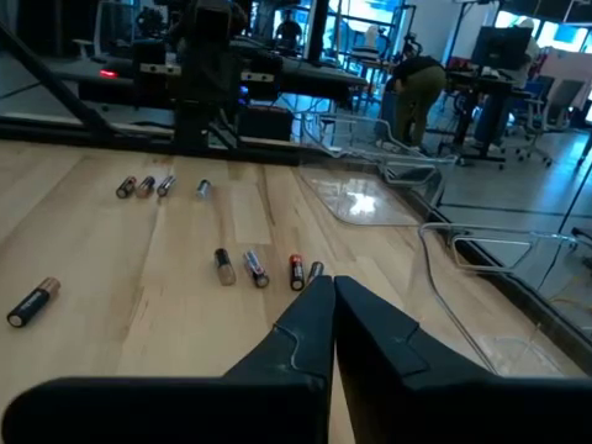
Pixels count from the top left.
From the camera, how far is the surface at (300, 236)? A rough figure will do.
around 50 cm
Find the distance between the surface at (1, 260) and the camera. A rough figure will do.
around 36 cm
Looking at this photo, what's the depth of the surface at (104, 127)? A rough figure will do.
around 67 cm
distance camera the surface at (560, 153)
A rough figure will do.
around 501 cm
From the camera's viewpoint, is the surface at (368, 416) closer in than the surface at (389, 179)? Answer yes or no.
yes
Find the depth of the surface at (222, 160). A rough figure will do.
around 72 cm
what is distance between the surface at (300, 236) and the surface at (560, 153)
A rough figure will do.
around 564 cm
